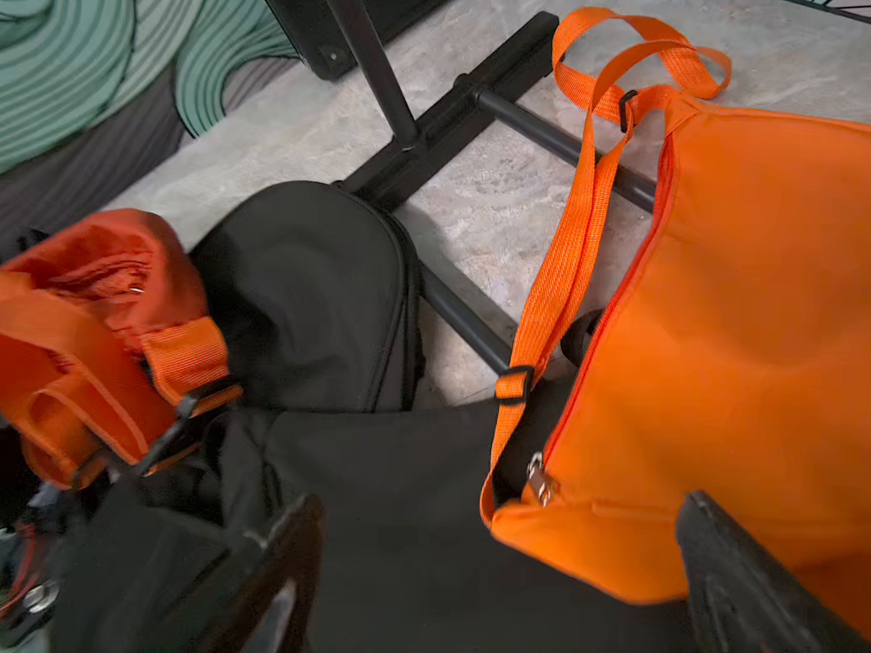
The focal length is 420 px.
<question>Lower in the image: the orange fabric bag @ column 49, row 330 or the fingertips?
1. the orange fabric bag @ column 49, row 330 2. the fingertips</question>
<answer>2.</answer>
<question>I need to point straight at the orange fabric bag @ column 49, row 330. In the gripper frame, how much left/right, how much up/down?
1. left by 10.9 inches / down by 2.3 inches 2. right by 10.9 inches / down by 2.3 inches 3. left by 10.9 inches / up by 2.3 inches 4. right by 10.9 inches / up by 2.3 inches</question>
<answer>1.</answer>
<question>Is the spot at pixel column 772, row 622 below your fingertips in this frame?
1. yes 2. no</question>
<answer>1.</answer>
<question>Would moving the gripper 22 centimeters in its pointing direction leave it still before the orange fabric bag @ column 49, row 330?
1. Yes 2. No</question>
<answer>2.</answer>
